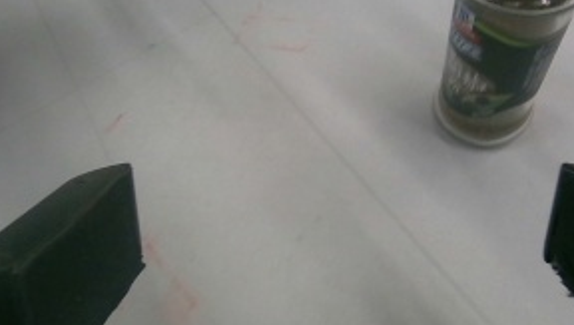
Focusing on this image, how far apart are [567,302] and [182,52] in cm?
22.1

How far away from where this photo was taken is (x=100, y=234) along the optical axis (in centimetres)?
7.7

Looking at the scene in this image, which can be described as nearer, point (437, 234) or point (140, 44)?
point (437, 234)

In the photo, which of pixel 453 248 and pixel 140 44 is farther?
pixel 140 44

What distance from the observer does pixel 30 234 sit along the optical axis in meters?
0.07

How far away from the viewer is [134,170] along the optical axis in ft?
0.71

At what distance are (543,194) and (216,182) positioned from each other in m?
0.14

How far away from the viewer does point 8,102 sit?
25.6 cm

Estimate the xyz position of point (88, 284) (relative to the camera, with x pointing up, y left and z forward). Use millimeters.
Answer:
(-20, 33, 73)

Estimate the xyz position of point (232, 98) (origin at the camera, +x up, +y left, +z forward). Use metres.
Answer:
(0.033, 0.028, 0.228)

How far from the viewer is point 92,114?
0.24m

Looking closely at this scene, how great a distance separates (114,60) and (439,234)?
206mm

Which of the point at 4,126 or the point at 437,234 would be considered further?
the point at 4,126

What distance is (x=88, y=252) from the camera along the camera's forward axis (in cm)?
7.3

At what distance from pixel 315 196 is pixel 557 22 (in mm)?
109

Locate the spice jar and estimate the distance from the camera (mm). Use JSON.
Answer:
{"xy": [519, 36], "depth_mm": 133}

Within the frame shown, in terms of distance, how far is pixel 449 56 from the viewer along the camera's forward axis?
0.16 m

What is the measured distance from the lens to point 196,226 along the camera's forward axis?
0.19 m
